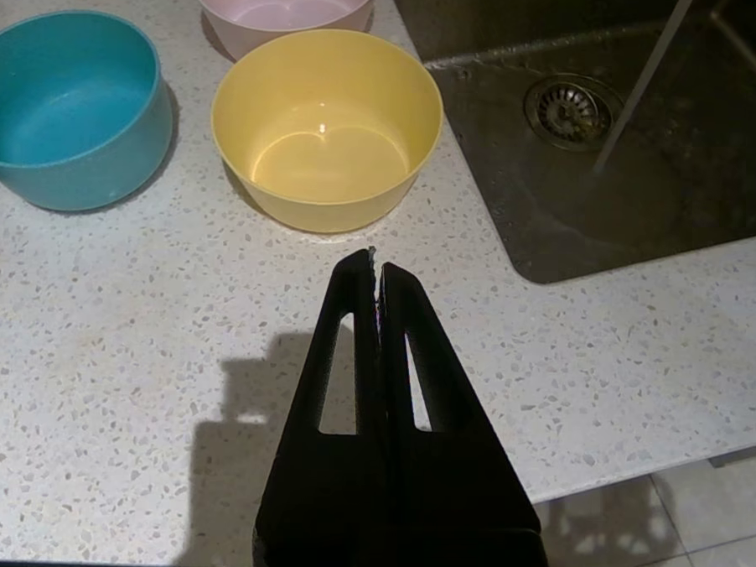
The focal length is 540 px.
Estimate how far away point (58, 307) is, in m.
0.276
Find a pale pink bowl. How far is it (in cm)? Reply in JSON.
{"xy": [255, 13], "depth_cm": 38.0}
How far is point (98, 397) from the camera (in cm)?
25.5
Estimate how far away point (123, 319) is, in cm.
27.2
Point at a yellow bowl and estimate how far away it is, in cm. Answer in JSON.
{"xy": [326, 104], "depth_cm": 32.1}
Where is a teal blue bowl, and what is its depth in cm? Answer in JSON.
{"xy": [58, 104], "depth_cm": 32.6}
